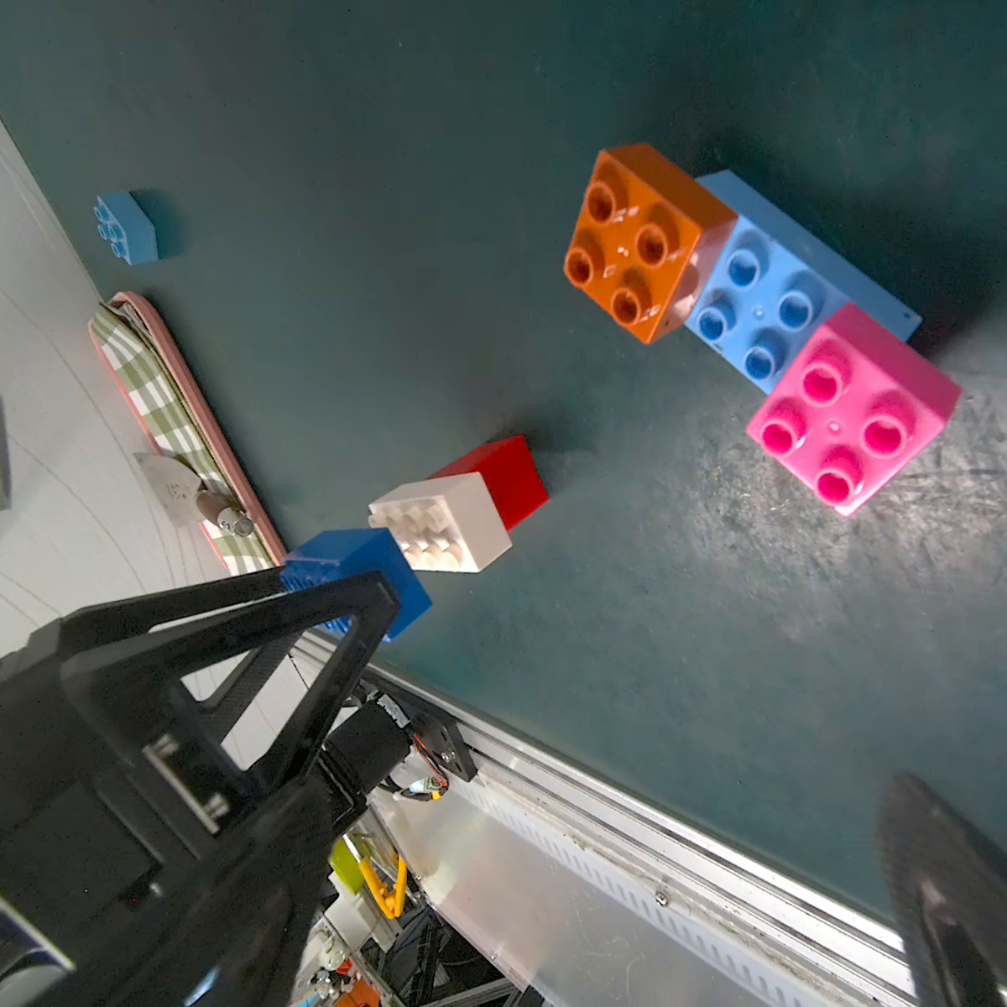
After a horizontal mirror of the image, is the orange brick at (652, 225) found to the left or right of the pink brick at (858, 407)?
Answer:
Right.
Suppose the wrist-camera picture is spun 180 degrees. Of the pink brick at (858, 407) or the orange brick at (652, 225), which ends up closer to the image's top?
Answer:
The pink brick.
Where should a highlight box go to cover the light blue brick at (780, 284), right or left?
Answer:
Right.
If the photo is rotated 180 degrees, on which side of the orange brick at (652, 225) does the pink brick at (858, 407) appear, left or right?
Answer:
Left.
